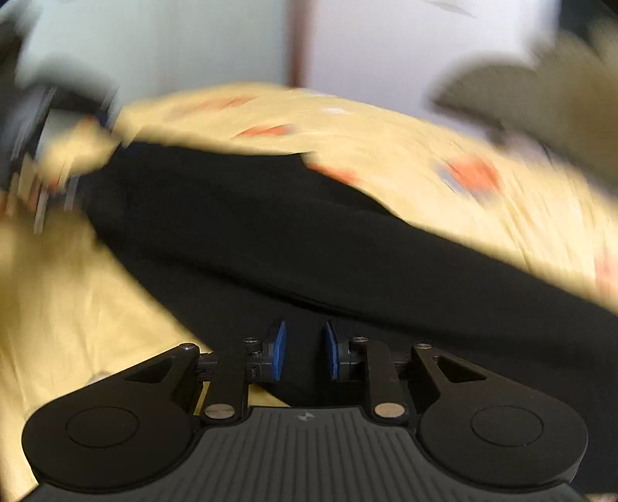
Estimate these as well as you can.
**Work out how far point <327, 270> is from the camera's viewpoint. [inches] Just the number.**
7.2

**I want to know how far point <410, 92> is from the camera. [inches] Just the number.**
45.6

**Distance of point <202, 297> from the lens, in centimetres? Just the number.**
17.3

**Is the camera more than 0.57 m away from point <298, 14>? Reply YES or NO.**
YES

